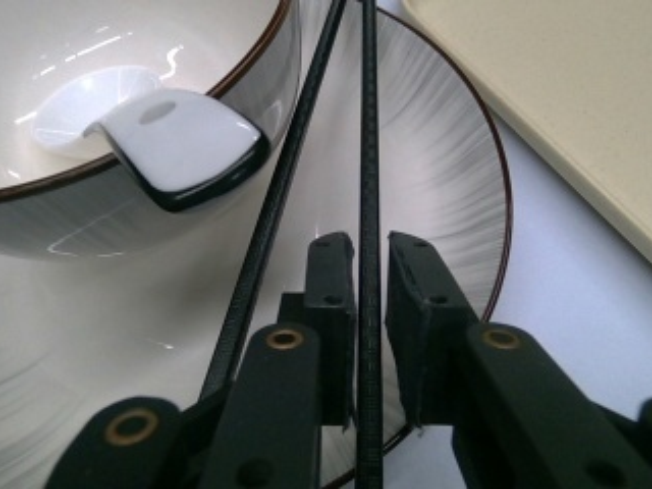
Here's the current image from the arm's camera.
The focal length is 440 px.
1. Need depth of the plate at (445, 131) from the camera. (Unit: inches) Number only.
6
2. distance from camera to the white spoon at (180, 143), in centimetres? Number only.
6
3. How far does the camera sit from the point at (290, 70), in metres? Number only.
0.11
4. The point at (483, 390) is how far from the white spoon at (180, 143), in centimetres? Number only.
5
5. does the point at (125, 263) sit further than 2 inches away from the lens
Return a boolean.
true
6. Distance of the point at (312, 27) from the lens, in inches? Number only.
7
